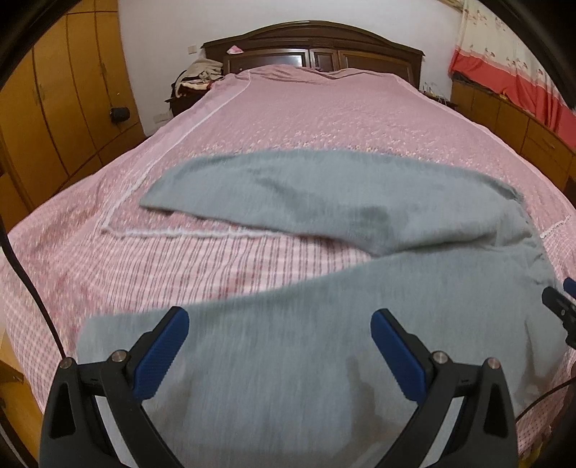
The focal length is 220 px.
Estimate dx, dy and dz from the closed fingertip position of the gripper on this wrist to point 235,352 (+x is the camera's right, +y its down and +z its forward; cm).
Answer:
(-2.7, 3.5, -0.1)

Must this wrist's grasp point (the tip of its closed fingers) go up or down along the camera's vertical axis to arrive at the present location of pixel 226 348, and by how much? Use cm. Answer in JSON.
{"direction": "down", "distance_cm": 3.3}

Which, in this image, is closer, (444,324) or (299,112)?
(444,324)

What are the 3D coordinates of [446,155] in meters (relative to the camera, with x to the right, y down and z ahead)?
(0.321, -0.169, 0.303)

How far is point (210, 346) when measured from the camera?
0.431 ft

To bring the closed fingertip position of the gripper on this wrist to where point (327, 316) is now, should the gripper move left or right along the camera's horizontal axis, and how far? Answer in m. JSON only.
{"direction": "right", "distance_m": 0.034}

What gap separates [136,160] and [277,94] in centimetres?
64.3

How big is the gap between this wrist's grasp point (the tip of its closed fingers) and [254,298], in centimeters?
2.8

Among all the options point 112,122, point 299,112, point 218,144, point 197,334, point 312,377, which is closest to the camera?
point 312,377

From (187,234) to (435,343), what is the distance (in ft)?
0.750

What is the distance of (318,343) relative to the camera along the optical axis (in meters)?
0.129

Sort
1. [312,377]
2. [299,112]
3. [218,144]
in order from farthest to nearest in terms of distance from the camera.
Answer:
[299,112], [218,144], [312,377]

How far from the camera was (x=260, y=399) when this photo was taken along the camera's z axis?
0.108m

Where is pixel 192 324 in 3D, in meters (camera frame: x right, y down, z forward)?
(-0.061, 0.057, 0.142)

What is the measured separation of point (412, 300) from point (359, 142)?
0.949 ft

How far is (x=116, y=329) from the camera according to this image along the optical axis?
0.468 ft

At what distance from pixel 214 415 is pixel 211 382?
0.023 metres

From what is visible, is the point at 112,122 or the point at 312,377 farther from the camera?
the point at 112,122

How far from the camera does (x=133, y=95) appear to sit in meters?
1.593

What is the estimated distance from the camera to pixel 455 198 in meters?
0.214

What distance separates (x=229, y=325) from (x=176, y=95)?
194.7 cm

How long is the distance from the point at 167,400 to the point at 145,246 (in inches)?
5.83

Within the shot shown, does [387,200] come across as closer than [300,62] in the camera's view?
Yes

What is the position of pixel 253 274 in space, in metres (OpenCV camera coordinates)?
(-0.019, 0.023, 0.169)

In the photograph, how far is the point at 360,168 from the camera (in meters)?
0.264

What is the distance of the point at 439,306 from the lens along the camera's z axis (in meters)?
0.130

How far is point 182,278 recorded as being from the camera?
6.70 inches
